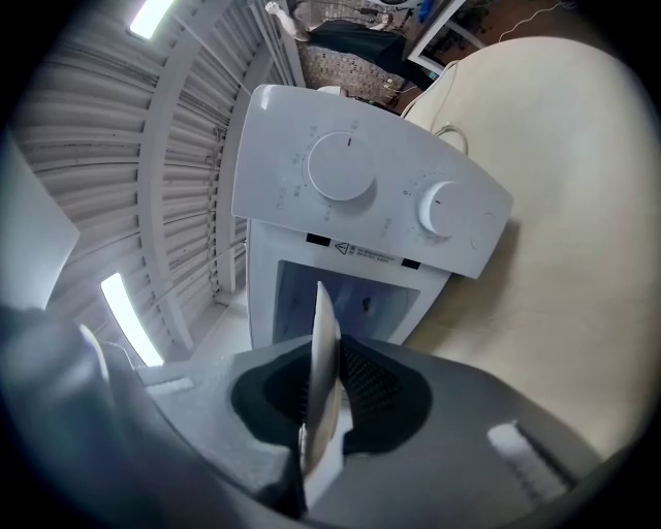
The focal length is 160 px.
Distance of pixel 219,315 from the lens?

around 2.72 metres

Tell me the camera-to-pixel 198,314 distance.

around 2.41 metres

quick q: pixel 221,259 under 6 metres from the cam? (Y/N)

Y

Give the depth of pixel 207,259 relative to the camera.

around 2.50 metres

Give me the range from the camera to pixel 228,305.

around 2.99 metres

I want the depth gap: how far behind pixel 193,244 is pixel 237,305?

around 0.94 metres

